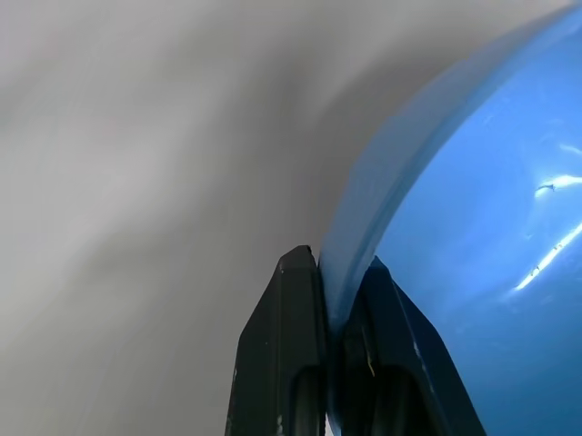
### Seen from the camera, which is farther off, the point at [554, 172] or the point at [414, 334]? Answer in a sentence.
Of the point at [554, 172] and the point at [414, 334], the one farther from the camera is the point at [554, 172].

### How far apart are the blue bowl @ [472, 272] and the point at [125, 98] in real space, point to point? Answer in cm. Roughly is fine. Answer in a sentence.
As the crow flies, the blue bowl @ [472, 272] to the point at [125, 98] is 14 cm.

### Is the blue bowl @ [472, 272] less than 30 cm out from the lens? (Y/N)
Y

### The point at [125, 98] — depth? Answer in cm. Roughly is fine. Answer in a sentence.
The point at [125, 98] lies at roughly 13 cm from the camera.

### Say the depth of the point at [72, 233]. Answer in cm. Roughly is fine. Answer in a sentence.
In camera coordinates, the point at [72, 233] has a depth of 13 cm.

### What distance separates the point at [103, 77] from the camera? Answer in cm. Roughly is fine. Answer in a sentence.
Judging by eye, the point at [103, 77] is 13 cm from the camera.

